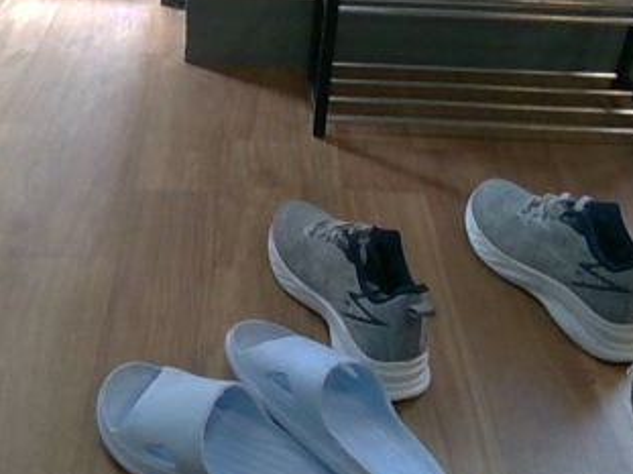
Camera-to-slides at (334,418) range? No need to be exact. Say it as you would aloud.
sixty-eight centimetres

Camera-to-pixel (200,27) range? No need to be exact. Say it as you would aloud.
one hundred twenty-six centimetres

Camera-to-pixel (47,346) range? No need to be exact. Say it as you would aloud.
seventy-seven centimetres

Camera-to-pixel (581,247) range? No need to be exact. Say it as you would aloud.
eighty-three centimetres

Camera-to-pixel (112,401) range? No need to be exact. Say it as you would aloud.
sixty-nine centimetres

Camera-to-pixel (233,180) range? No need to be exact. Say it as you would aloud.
one hundred three centimetres

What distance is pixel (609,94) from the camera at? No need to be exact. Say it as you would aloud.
one hundred twenty-eight centimetres

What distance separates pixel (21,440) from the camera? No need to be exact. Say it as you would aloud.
sixty-nine centimetres

